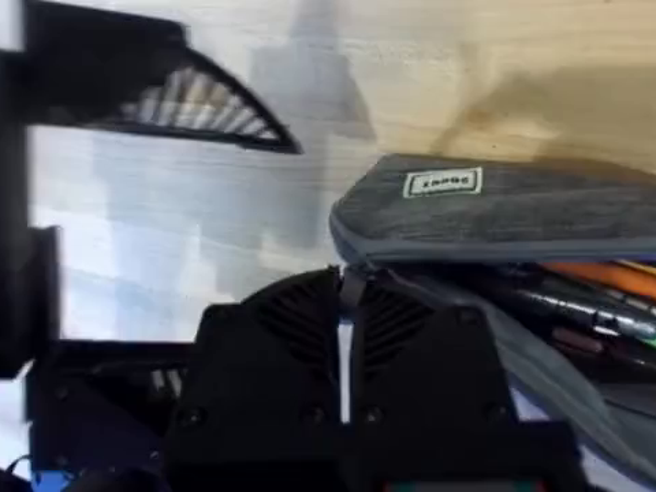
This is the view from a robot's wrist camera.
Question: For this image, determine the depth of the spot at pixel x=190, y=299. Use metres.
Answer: 0.368 metres

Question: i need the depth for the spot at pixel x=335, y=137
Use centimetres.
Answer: 30.5 centimetres

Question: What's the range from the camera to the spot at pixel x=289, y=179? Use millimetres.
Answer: 321 millimetres

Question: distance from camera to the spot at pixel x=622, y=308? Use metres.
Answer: 0.233 metres

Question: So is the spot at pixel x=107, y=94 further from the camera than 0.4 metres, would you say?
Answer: No

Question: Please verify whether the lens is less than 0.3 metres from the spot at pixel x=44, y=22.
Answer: Yes

